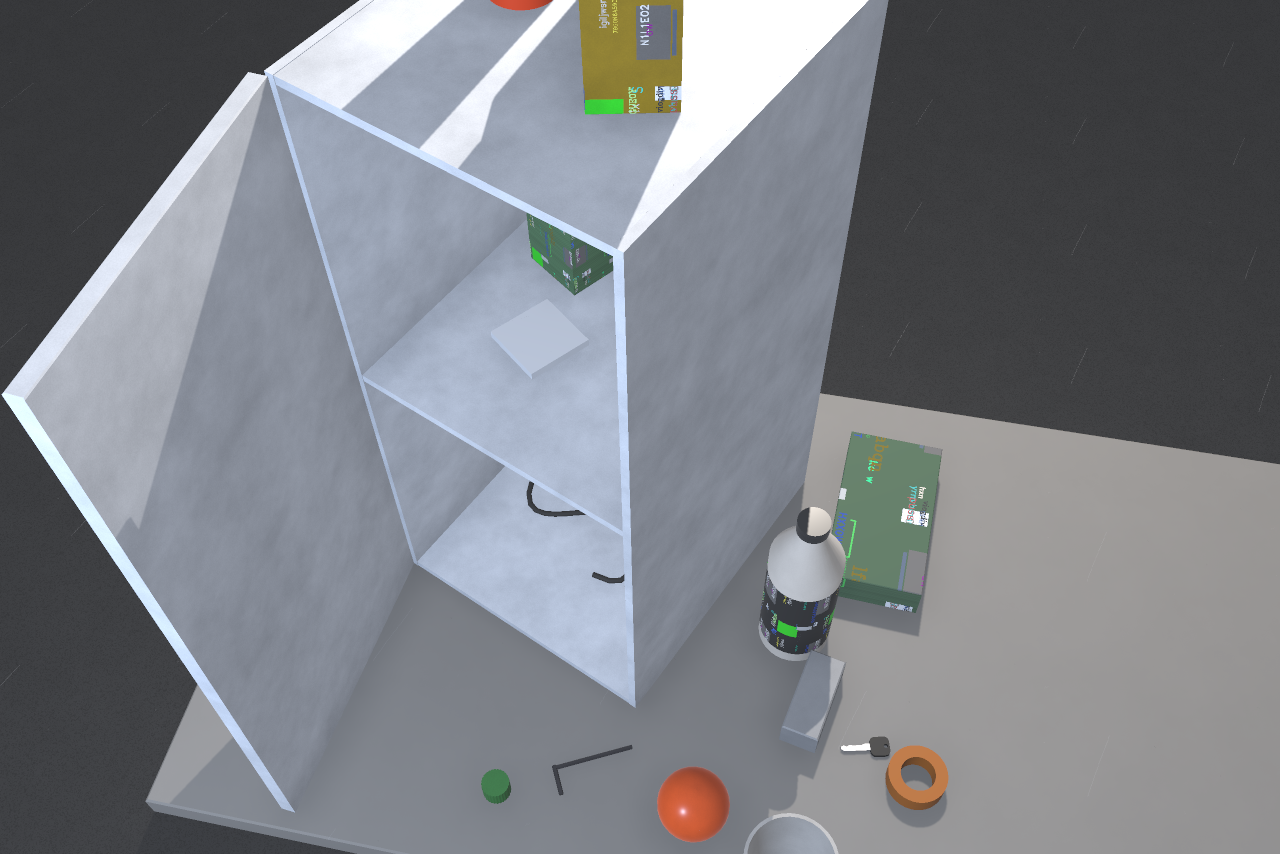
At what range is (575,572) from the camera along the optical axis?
1303 millimetres

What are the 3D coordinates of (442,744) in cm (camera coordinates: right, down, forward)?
(-18.7, 30.1, 120.3)

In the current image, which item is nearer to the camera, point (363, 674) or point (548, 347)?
point (548, 347)

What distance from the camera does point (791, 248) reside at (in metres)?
0.965

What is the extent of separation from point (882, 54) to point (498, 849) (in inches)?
93.96

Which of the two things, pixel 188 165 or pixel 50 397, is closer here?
pixel 50 397

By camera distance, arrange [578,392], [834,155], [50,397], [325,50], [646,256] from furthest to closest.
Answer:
[578,392], [834,155], [325,50], [646,256], [50,397]

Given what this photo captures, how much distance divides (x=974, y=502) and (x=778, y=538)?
0.306 m

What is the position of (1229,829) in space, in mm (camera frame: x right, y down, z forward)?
(534, 364, 1149)

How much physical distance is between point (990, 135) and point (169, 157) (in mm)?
1845

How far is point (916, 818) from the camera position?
1.157 meters

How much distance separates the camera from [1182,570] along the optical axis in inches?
51.47

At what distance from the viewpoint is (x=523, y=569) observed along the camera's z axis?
130.5 centimetres

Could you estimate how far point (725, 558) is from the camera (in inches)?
48.94

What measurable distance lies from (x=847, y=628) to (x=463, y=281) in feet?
1.684

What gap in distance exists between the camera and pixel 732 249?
0.861 meters

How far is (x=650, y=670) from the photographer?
1.204 m

